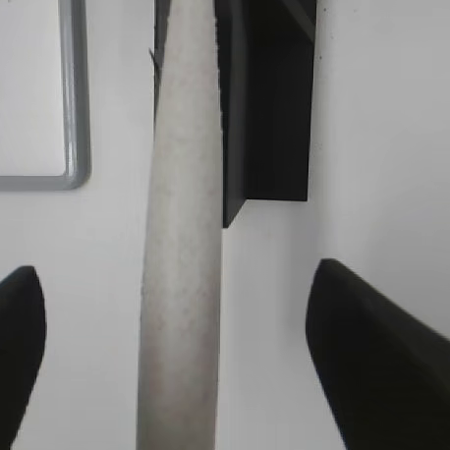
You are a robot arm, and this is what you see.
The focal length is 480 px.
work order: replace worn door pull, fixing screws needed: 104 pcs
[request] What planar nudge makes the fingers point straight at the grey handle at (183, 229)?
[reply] right by 0.001 m; up by 0.022 m
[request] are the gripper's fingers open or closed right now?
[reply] they're open, with a gap between them.
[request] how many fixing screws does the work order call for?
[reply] 104 pcs
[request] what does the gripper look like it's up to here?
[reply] it seems to be lining up to grab the long pale bar, which looks like a handle.
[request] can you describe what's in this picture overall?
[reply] a long pale grey bar with a speckled surface runs from the top to the bottom of the view, in front of a plain white surface. there's a black angular piece behind it near the top and part of a grey rounded frame at the upper left. two dark gripper fingers poke in from the lower left and lower right.
